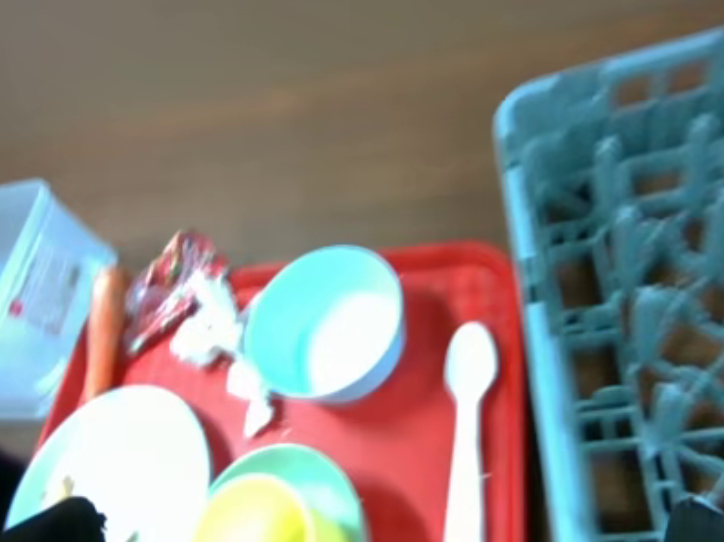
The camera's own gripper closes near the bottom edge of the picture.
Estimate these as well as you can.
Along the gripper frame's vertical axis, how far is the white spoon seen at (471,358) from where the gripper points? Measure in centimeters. 12.8 down
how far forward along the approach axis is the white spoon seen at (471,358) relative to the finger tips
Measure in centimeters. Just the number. 28.5
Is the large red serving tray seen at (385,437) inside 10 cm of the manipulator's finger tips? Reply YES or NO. NO
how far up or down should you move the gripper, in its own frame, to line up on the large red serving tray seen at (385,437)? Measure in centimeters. 18.0 down
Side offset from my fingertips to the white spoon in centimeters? 5.9 to the right
